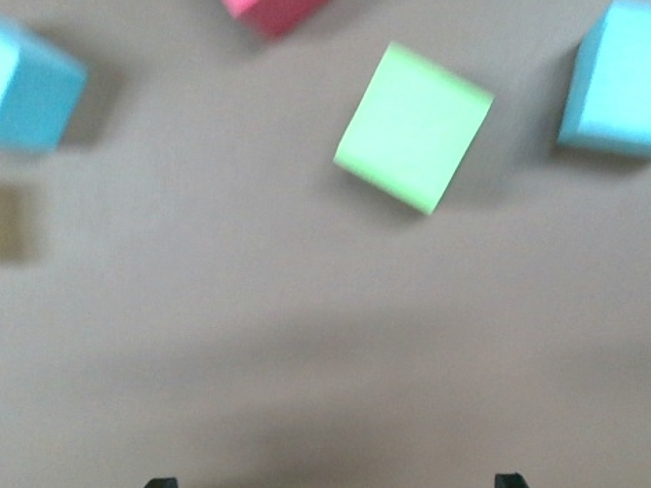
> If a zoomed-in crop is centered on the green block located at (418, 119) and I want it on the blue block located at (4, 88) instead, which way do I slide the crop, right or left?
left
> If only the blue block located at (4, 88) can be moved, which way, right or left, should it go in the camera image to line up with the gripper?
right
